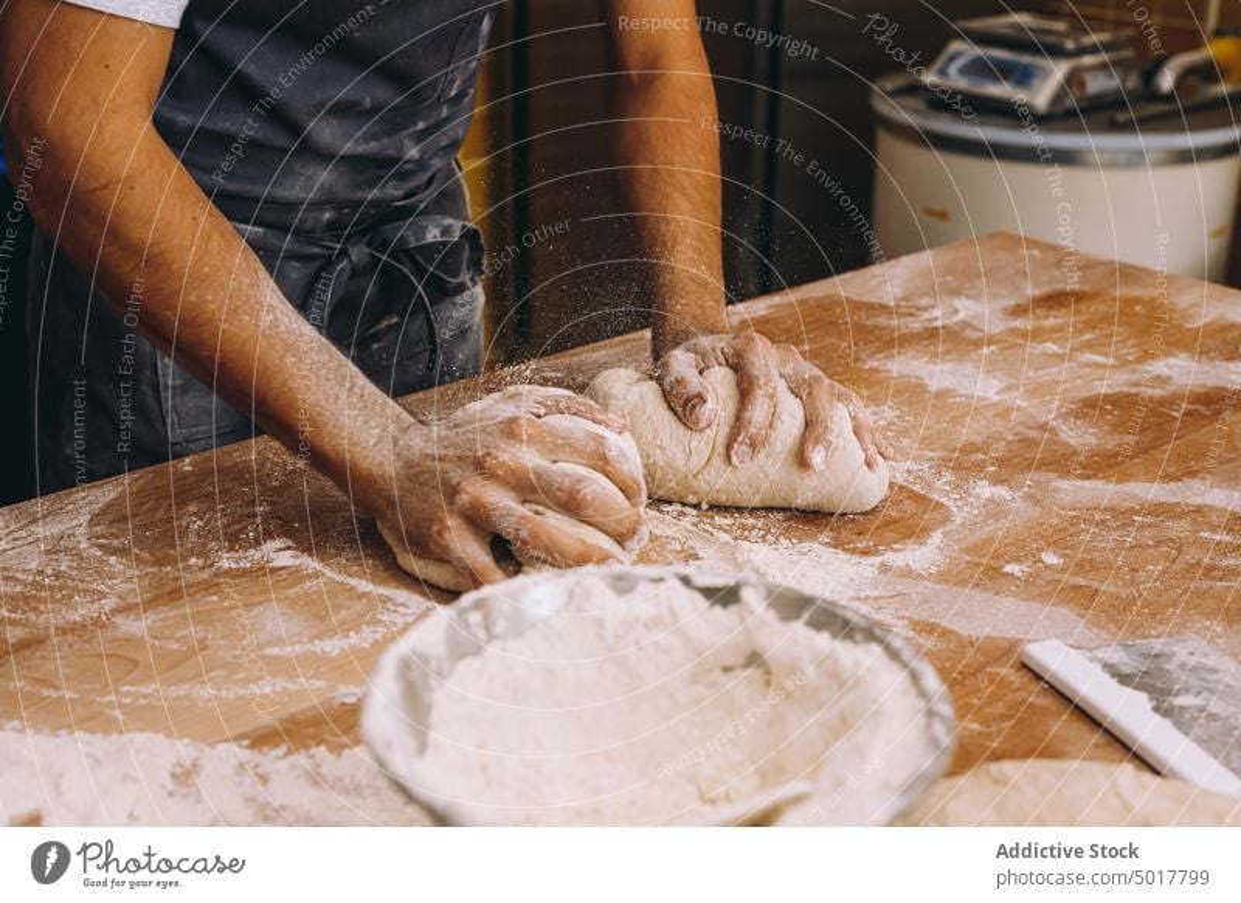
| the raw dough on table at (708,452) range from camera | 113.4 centimeters. |
| measured depth of the metal bowl at (543,599) | 96.5 centimeters. |
| length (the metal bowl at (543,599)) | 27.2 centimeters. |
| the kitchen scale at (1035,64) distance to camera | 203.0 centimeters. |
